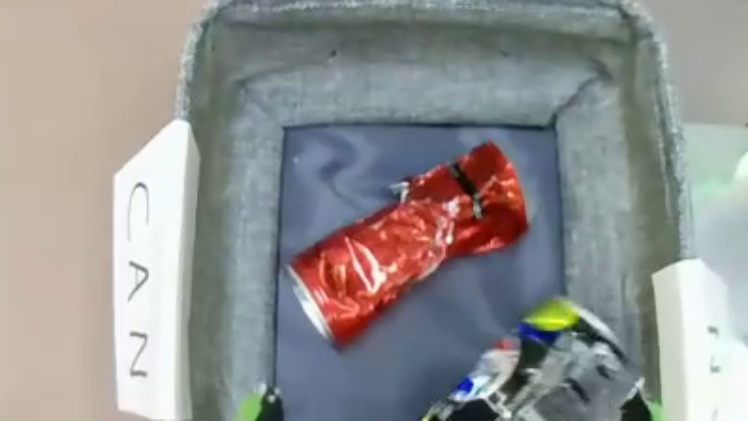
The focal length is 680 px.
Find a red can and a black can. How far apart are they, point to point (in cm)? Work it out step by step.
Red can: at (410, 243), depth ≈ 33.2 cm
Black can: at (521, 401), depth ≈ 31.3 cm
Difference across the image ≈ 9.1 cm
Depth difference = 33.2 − 31.3 = 1.9 cm
Total distance = √(difference across the image² + depth difference²) = √(9.1² + 1.9²) = 9.3 cm
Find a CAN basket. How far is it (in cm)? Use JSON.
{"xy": [623, 138], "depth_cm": 34.9}
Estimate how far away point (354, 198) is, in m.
0.374
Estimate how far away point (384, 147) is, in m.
0.380
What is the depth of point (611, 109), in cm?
35.6
